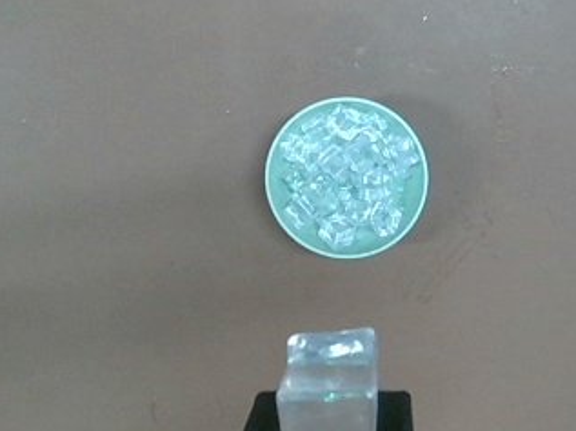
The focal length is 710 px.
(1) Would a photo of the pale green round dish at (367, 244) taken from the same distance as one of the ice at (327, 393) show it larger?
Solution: yes
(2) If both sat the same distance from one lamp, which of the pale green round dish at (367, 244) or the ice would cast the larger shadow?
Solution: the pale green round dish
